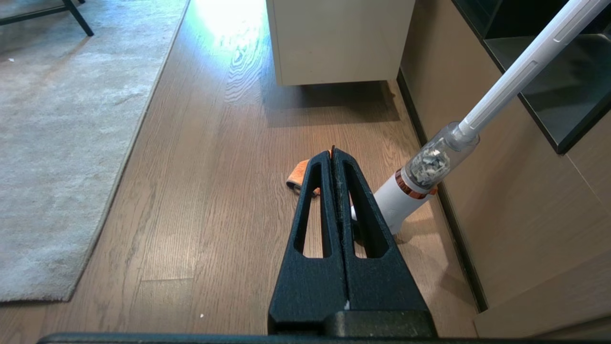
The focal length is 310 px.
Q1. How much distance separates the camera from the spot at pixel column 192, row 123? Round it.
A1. 41 inches

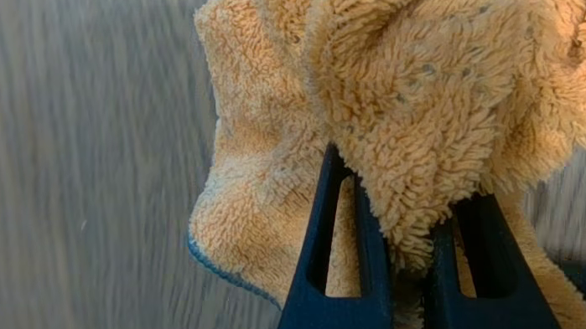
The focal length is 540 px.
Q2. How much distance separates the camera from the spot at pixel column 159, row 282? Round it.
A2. 12 inches

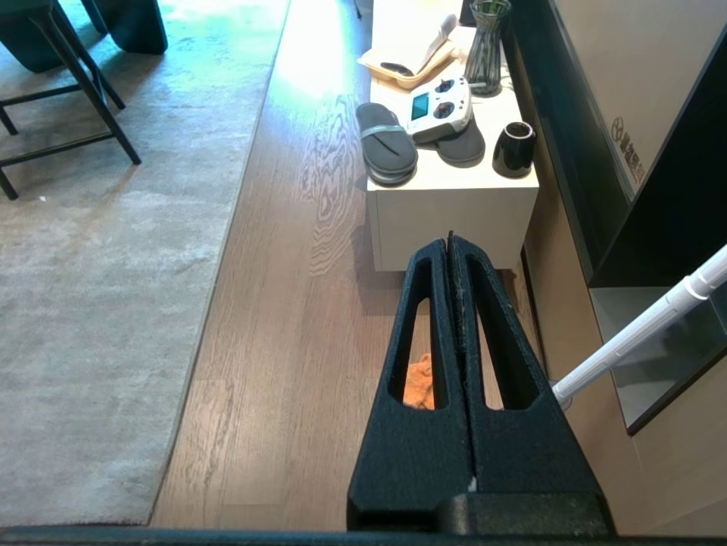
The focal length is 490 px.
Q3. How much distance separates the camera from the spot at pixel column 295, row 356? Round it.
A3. 51 inches

